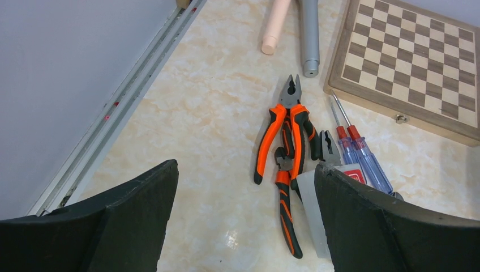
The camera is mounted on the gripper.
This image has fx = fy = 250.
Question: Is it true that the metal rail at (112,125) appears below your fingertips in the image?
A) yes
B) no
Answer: B

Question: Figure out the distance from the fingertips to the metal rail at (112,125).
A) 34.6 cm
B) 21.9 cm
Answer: A

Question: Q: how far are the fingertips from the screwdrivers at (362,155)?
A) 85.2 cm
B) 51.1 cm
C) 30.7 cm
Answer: C

